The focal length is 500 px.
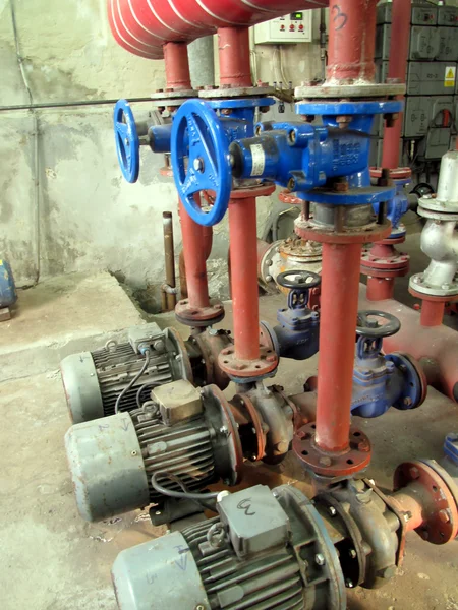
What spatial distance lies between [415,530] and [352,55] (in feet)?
3.92

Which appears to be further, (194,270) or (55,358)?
(55,358)

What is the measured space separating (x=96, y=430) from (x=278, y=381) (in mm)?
1167

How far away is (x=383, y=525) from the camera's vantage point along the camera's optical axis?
1.14 meters

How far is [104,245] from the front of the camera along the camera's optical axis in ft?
10.8

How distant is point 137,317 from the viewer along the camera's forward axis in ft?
8.52

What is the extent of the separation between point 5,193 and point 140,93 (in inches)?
40.5

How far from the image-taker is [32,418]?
207 cm

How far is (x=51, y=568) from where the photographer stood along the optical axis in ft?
4.70

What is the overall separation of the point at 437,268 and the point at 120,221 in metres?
2.06

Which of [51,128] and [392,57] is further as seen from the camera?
[51,128]

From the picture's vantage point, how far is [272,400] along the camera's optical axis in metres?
1.58

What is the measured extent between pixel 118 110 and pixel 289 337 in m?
1.00

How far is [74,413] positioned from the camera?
1645mm

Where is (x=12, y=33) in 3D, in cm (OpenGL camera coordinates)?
(-119, 149, -273)

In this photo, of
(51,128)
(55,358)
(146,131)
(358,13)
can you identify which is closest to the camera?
(358,13)

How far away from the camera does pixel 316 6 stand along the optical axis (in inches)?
44.1

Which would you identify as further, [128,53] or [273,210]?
[273,210]

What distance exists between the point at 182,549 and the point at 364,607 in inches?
25.0

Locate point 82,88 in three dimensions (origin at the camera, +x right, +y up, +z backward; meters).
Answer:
(-0.87, 1.29, -2.96)

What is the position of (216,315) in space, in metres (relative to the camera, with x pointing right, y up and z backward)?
(-0.05, -0.04, -2.02)

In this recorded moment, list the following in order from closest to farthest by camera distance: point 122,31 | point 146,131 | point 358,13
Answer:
point 358,13 < point 146,131 < point 122,31

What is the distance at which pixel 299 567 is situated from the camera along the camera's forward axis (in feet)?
3.31
